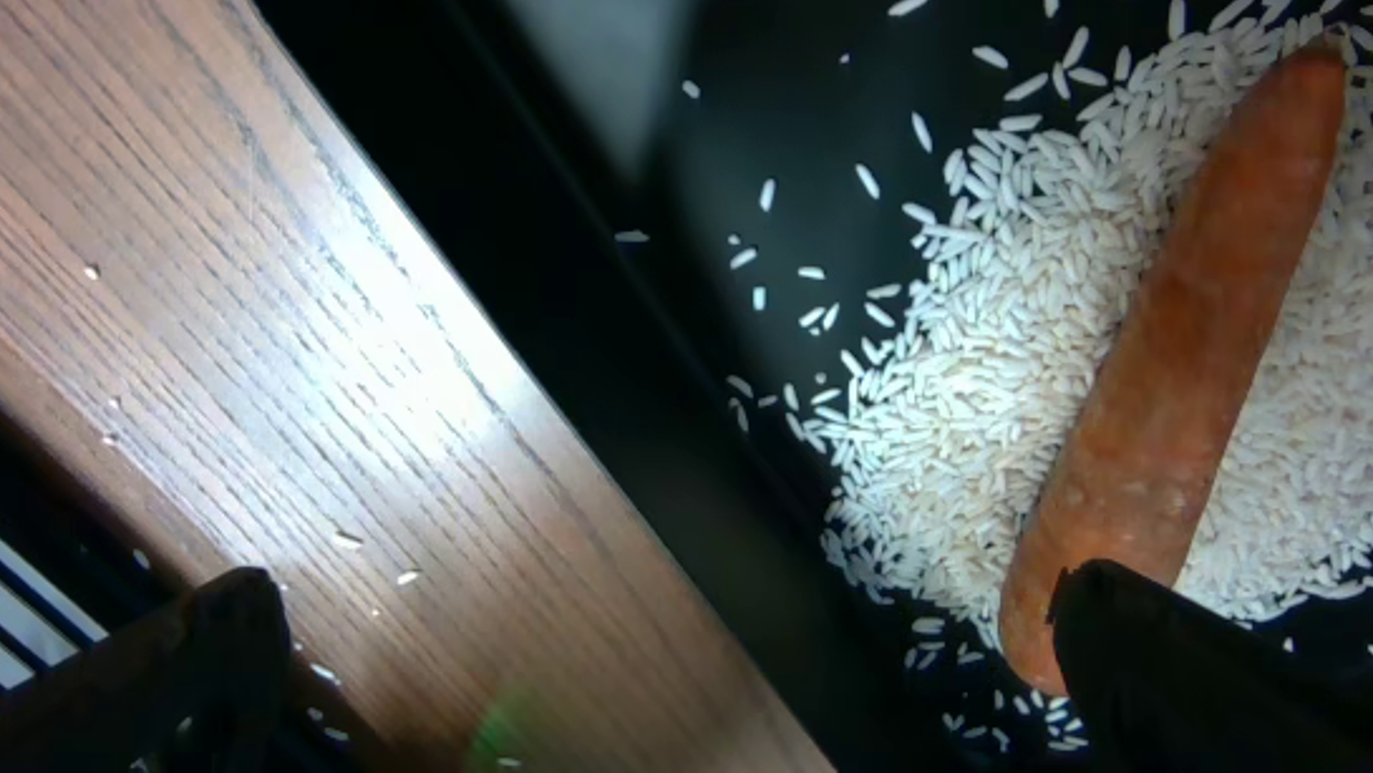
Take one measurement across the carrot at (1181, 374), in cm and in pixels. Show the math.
Real size ~ 12.9 cm
Edge pixels: (1040, 688), (1329, 45)
Size in pixels = sqrt((1329 - 1040)**2 + (688 - 45)**2) = 705 px
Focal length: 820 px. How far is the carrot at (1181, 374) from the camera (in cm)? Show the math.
Distance from the camera = focal length * real size / size in pixels = 820 * 12.9 / 705 = 15.0 cm
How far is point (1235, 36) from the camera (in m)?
0.131
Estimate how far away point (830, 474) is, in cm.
17.8
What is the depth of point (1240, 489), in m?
0.165
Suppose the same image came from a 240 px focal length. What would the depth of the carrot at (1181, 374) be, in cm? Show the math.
Distance from the camera = focal length * real size / size in pixels = 240 * 12.9 / 705 = 4.4 cm
